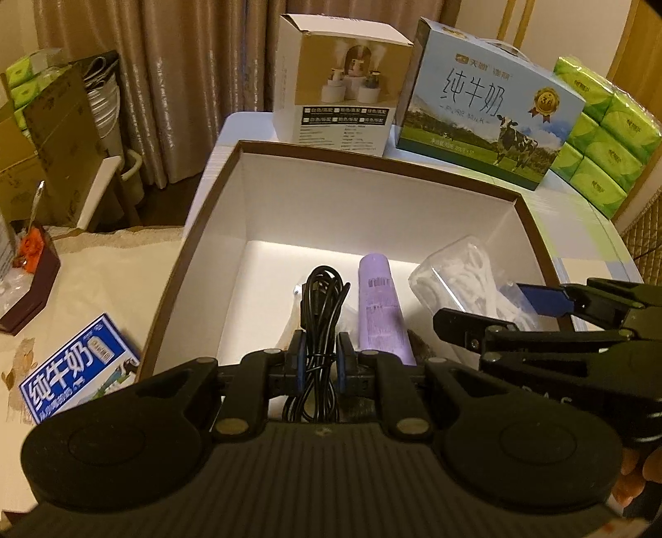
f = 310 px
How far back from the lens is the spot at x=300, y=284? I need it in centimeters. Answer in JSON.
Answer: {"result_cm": 27.9}
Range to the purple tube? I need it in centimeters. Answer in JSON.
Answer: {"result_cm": 25.0}
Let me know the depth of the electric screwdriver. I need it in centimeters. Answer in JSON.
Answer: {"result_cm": null}
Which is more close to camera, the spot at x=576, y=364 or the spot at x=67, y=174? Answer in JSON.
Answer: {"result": "spot at x=576, y=364"}
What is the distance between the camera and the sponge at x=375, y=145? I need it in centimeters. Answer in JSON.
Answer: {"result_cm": null}
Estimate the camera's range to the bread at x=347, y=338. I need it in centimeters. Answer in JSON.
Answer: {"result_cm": null}
